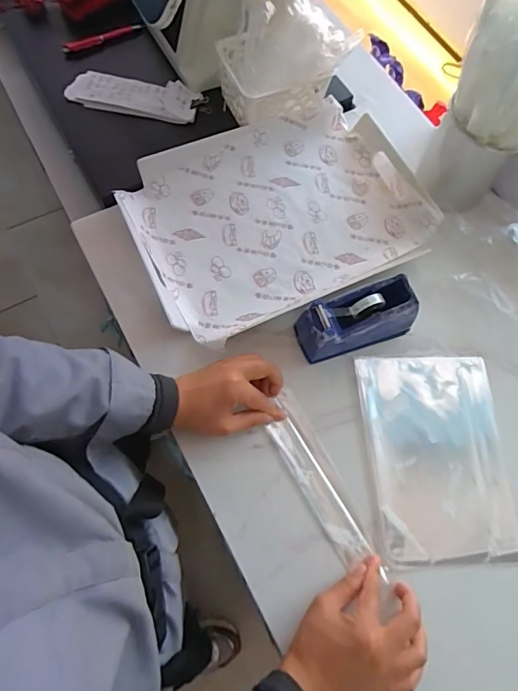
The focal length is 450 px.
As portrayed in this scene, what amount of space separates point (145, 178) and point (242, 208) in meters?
0.136

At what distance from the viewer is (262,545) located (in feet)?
1.614

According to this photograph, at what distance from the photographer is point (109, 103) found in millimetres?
636

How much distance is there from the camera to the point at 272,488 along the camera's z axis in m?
0.513

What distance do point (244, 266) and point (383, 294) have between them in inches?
7.25

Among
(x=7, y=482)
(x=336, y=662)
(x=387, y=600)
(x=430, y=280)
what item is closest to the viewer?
(x=7, y=482)

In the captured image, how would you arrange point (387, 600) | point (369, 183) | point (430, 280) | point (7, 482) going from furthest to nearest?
point (369, 183) → point (430, 280) → point (387, 600) → point (7, 482)

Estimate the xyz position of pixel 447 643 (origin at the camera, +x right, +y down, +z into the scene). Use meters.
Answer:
(0.191, 0.297, 0.487)

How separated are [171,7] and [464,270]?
0.458 meters

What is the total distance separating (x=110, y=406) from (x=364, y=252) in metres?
0.380

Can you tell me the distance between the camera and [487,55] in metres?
0.438

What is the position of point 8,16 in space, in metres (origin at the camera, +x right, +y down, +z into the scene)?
(-0.424, -0.561, 0.717)

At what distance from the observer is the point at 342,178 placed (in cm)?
64.6

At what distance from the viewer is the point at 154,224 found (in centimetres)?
58.7

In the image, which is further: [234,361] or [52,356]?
[234,361]

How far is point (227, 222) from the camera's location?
0.606 m

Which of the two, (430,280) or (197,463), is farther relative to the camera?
(430,280)

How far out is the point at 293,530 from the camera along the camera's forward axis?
0.498 m

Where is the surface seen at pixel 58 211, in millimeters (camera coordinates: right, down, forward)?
(-726, -497, 1594)

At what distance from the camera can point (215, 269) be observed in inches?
22.85

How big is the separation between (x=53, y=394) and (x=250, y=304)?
25.9cm

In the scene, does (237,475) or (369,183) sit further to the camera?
(369,183)

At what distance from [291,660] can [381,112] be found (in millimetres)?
720
